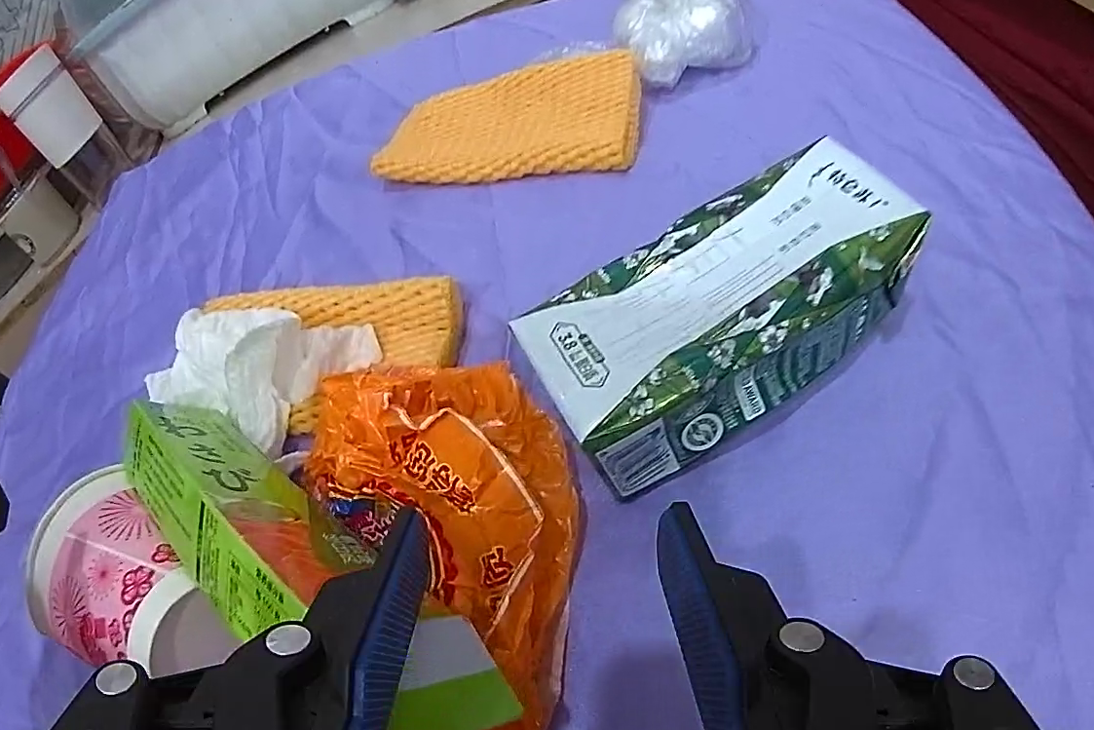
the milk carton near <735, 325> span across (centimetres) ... 6.2
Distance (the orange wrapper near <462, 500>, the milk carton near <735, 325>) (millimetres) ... 82
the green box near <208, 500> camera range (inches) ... 5.3
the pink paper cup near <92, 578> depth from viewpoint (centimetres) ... 14.3
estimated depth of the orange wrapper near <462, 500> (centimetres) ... 15.0
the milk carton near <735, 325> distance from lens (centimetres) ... 14.7
